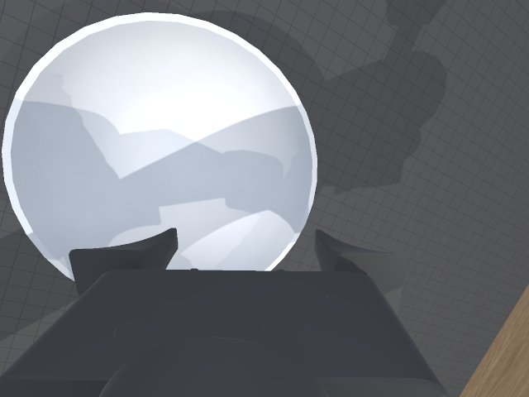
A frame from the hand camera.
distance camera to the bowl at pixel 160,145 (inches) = 6.4
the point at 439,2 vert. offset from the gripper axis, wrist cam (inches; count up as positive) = +5.7
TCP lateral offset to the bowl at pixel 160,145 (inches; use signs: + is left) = +2.1
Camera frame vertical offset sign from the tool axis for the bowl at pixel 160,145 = up
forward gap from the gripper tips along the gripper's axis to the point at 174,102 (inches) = 1.1
